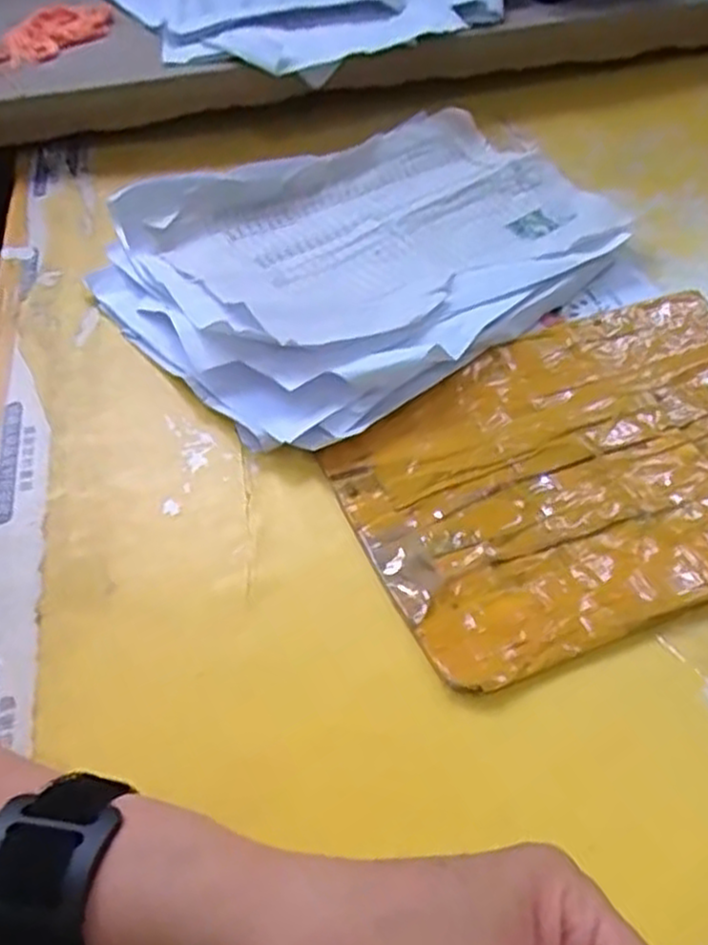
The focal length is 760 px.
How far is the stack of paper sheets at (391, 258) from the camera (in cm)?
50.9
